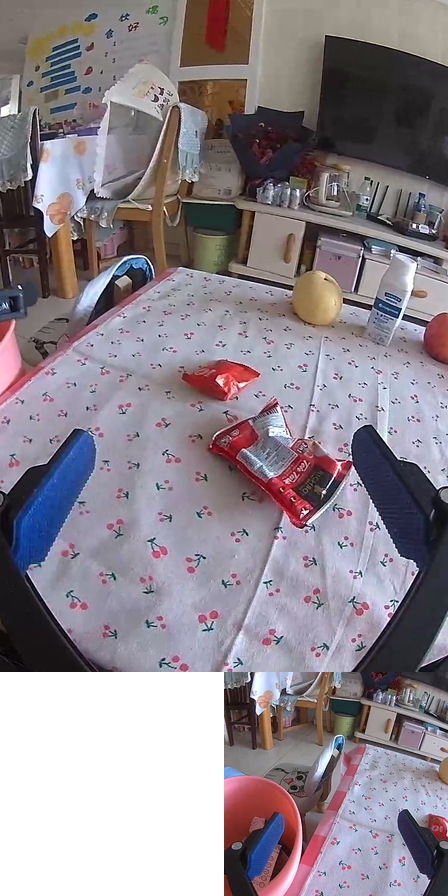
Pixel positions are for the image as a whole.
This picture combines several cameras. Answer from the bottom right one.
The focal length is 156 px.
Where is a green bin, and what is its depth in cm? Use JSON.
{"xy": [344, 723], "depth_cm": 148.9}
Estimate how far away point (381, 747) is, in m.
1.473
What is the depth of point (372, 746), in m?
0.504
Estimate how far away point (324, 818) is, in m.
0.258
